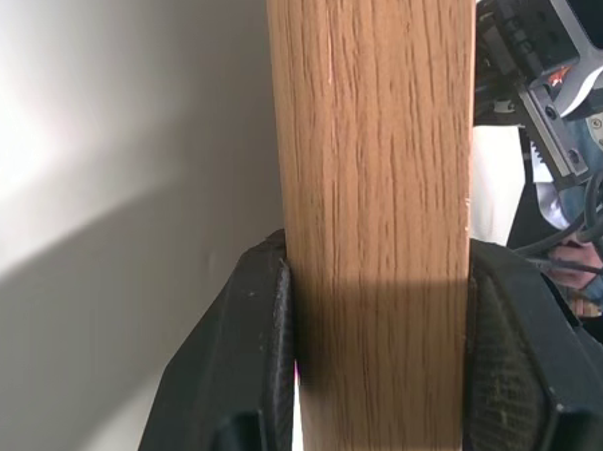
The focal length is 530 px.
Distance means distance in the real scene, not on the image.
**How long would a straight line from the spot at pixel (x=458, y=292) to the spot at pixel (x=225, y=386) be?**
about 34 millimetres

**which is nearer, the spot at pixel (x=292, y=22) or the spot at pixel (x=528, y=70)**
the spot at pixel (x=292, y=22)

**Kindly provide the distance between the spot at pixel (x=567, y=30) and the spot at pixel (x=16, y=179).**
about 192 millimetres

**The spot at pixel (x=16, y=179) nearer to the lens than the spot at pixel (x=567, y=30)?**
yes

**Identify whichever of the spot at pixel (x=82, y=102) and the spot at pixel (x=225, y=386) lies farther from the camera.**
the spot at pixel (x=82, y=102)

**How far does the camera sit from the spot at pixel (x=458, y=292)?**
about 73 millimetres

